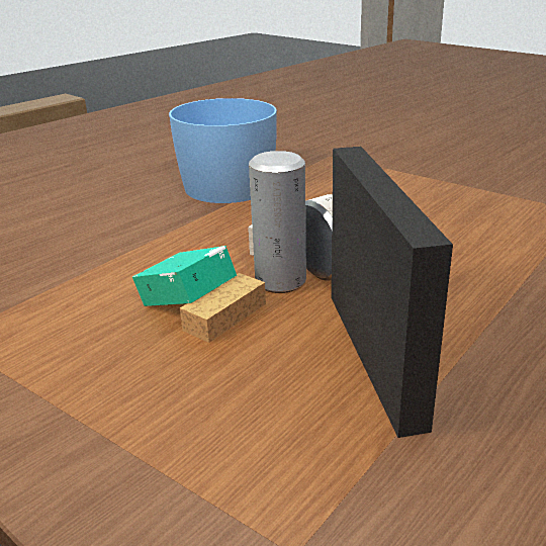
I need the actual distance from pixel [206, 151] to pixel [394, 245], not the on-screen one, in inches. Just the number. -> 17.8
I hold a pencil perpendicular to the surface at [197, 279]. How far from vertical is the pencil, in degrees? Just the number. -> 68
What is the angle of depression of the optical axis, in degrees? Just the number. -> 29
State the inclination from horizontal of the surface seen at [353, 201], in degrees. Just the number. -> 90
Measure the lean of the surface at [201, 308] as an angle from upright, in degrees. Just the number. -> 90
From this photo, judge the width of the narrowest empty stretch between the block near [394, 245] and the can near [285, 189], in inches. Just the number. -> 1.4
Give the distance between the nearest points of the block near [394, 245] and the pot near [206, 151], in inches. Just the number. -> 10.5
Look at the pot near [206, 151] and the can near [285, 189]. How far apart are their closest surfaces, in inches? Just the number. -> 7.5
